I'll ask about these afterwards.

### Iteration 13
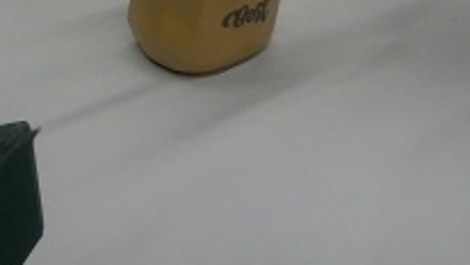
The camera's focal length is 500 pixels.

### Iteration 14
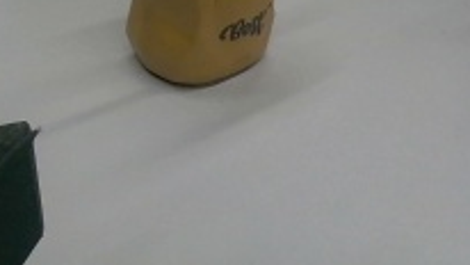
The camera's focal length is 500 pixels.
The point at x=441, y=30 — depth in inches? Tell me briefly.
14.0 inches, roughly.
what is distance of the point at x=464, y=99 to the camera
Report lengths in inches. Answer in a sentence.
The camera is 11.4 inches from the point at x=464, y=99.
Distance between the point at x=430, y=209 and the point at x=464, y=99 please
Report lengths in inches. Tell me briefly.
Estimated: 4.0 inches.
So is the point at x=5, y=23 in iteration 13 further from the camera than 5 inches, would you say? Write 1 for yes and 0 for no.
1
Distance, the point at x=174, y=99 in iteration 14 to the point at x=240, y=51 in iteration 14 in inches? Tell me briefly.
About 1.8 inches apart.
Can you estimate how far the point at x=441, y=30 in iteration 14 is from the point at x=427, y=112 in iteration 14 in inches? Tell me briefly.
Close to 4.4 inches.
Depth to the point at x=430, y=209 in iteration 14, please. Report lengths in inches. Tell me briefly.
Around 8.6 inches.
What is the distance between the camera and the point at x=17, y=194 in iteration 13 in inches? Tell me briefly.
Close to 3.1 inches.
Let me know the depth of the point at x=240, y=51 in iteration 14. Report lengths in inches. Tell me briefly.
Depth: 10.6 inches.
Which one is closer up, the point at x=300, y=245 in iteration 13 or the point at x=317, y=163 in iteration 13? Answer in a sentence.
The closer one is the point at x=300, y=245 in iteration 13.
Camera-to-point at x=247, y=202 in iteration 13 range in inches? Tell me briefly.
Roughly 7.9 inches from the viewpoint.
